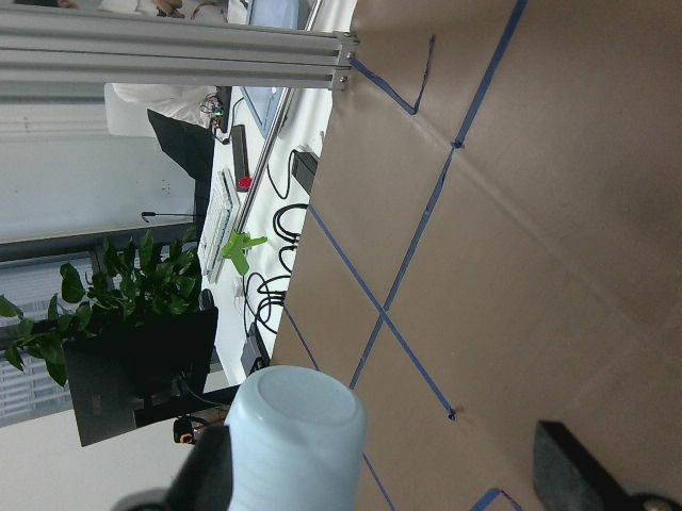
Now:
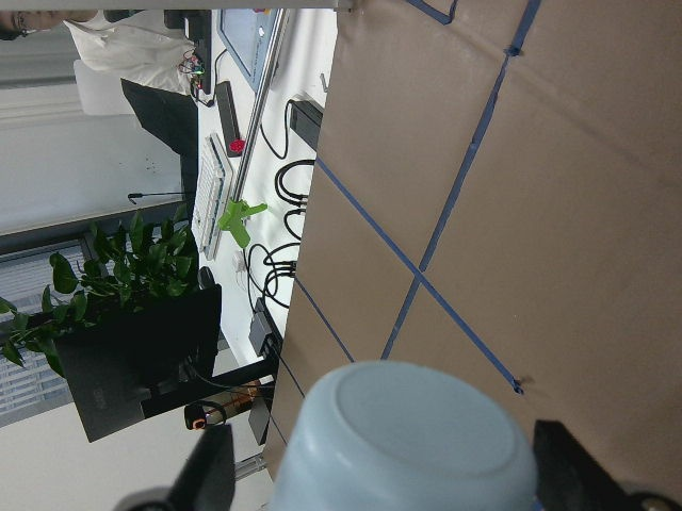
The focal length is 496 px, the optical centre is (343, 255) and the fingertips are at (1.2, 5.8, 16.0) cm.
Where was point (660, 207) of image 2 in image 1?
[551, 275]
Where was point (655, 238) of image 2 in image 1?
[549, 300]
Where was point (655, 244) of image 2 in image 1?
[549, 304]
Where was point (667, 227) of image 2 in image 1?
[556, 291]
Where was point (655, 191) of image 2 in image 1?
[548, 263]
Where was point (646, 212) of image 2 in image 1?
[542, 279]
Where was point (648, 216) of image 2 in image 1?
[544, 282]
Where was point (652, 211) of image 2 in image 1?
[546, 278]
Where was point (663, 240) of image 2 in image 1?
[553, 301]
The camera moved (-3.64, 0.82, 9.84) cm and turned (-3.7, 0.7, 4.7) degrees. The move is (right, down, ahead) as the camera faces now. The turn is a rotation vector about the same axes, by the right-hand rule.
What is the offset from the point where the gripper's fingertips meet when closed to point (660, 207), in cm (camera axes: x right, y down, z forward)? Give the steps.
Same point in image 1: (551, 275)
Lens distortion: small
With the camera's turn undone = (551, 275) rotated by (3.7, -0.7, -4.7) degrees = (544, 226)
Parallax in x = 544 − 660 = -116 px
Pixels from centre = 544 − 343 = 201 px
Depth = (focal length × move right − pixels from centre × move ahead) ÷ parallax = (496 × (-3.64) − 201 × 9.84) ÷ (-116) = (-1805.44 − 1977.84) ÷ (-116) = -3783.28 ÷ (-116) = 32.6 cm
Right of the camera = (x − centre x) × depth ÷ focal length = (660 − 343) × 32.6 ÷ 496 = 20.8 cm
Down from the camera = (y − centre y) × depth ÷ focal length = (207 − 255) × 32.6 ÷ 496 = -3.2 cm
From the fingertips = (right, down, depth) − fingertips = (20.8, -3.2, 32.6) − (1.2, 5.8, 16.0) = (19.6, -9.0, 16.6) cm
Between the fingers? no
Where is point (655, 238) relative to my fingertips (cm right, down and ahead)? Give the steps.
Same point in image 1: (549, 300)
Lens distortion: small
With the camera's turn undone = (549, 300) rotated by (3.7, -0.7, -4.7) degrees = (543, 251)
Parallax in x = 543 − 655 = -112 px
Pixels from centre = 543 − 343 = 200 px
Depth = (focal length × move right − pixels from centre × move ahead) ÷ parallax = (496 × (-3.64) − 200 × 9.84) ÷ (-112) = (-1805.44 − 1968) ÷ (-112) = -3773.44 ÷ (-112) = 33.7 cm
Right of the camera ≈ 21.3 cm
Down from the camera ≈ -1.1 cm
From the fingertips = (right, down, depth) − fingertips = (21.3, -1.1, 33.7) − (1.2, 5.8, 16.0) = (20.1, -6.9, 17.7) cm
Between the fingers? no
